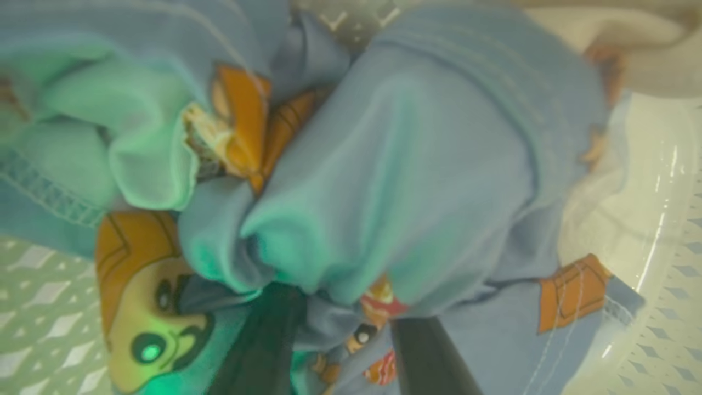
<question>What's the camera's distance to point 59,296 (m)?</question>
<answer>0.085 meters.</answer>
